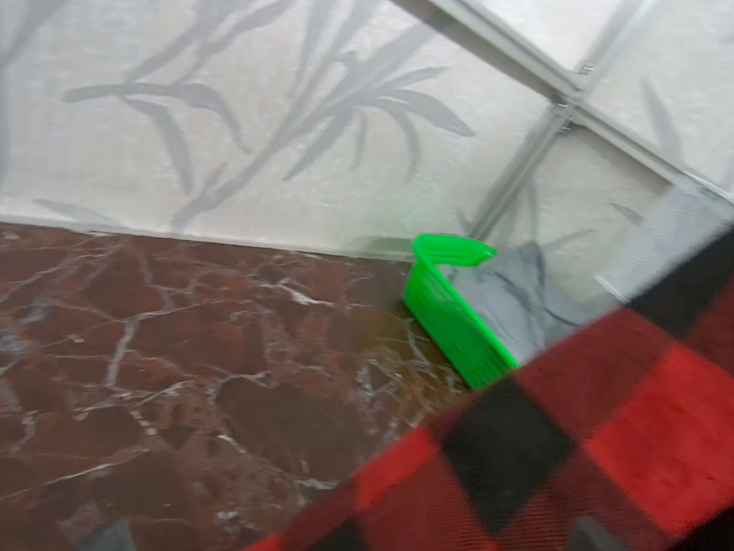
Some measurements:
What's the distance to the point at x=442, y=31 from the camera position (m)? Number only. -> 0.642
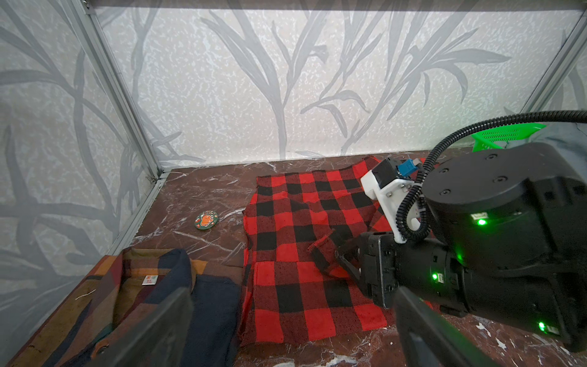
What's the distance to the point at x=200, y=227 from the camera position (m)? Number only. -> 0.435
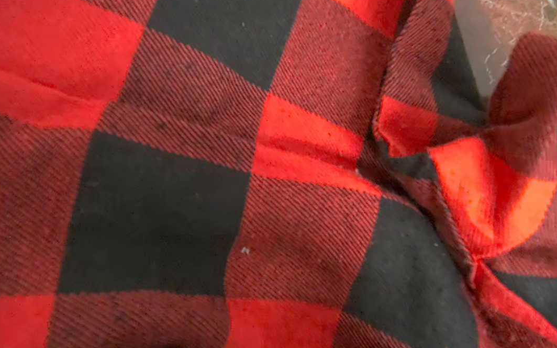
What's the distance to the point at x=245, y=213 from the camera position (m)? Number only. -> 0.093
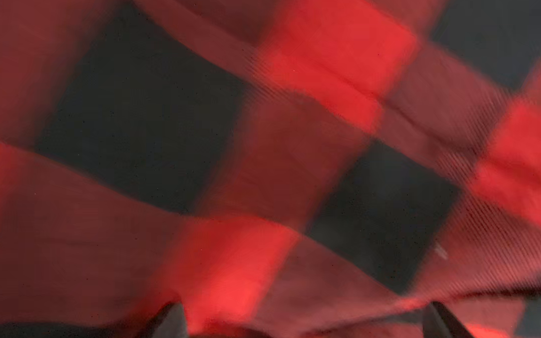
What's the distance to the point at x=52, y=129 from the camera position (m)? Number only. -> 0.094
